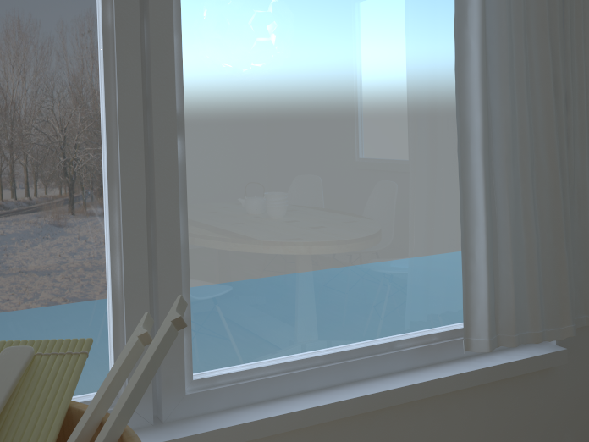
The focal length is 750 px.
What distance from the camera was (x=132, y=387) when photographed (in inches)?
24.0

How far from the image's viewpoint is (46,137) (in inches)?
72.3

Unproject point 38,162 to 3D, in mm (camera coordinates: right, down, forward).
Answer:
(-628, -142, 1834)

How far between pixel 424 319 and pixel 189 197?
2.92ft

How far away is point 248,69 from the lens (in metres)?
2.06

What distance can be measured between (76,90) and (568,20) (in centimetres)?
155

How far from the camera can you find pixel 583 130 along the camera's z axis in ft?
8.02

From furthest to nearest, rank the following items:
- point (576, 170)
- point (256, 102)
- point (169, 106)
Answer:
1. point (576, 170)
2. point (256, 102)
3. point (169, 106)

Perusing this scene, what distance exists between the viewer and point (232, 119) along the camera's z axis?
6.75ft

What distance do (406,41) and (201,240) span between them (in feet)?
2.93

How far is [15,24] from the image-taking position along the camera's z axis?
1772 mm

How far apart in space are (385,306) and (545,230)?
1.82 feet

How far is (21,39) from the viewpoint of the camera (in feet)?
5.85

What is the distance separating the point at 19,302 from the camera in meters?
1.85

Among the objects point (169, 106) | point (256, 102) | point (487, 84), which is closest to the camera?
point (169, 106)

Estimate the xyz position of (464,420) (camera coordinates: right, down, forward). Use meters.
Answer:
(0.53, 0.62, 2.42)

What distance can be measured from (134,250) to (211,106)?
0.43 m

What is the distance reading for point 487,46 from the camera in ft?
7.50

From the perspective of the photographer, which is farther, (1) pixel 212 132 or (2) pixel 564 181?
(2) pixel 564 181

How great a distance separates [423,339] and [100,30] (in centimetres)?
136

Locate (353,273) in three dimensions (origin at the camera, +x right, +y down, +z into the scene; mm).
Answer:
(178, 155, 2291)

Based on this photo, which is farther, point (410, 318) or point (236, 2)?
point (410, 318)

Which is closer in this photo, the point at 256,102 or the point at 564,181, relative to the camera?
the point at 256,102
